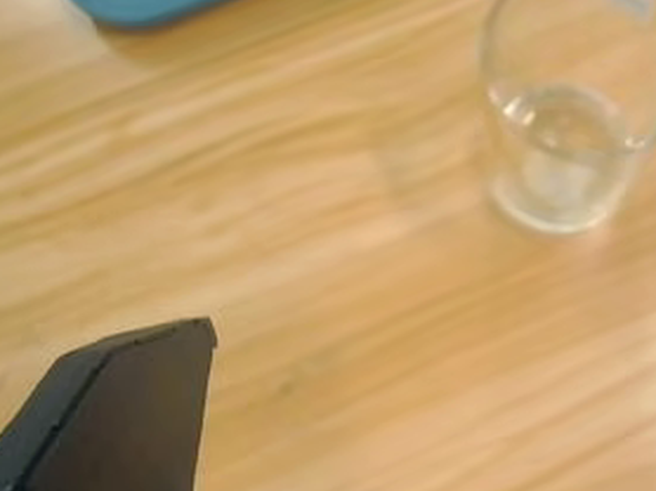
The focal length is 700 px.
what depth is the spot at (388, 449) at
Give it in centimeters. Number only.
28.3

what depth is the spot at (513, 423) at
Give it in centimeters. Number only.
27.6

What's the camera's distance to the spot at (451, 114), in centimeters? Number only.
32.2

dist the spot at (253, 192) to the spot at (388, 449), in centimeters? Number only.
12.7

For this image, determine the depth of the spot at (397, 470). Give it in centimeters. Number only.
28.0

